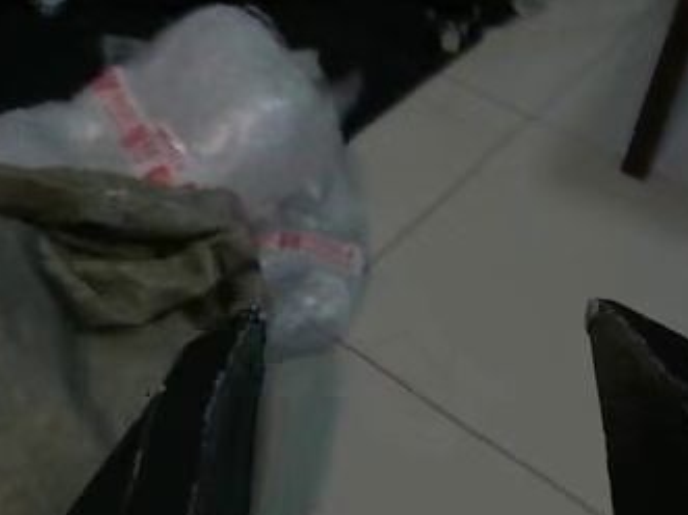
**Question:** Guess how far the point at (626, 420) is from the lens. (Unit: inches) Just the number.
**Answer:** 3.9

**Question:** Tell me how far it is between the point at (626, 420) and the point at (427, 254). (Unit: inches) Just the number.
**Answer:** 41.5

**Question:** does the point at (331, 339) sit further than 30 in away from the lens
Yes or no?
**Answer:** yes

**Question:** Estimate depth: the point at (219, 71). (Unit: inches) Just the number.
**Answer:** 38.0

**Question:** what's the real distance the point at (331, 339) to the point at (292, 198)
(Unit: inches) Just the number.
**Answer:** 7.3

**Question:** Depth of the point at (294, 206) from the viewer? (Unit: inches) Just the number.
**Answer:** 42.6

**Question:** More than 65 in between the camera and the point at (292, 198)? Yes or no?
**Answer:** no

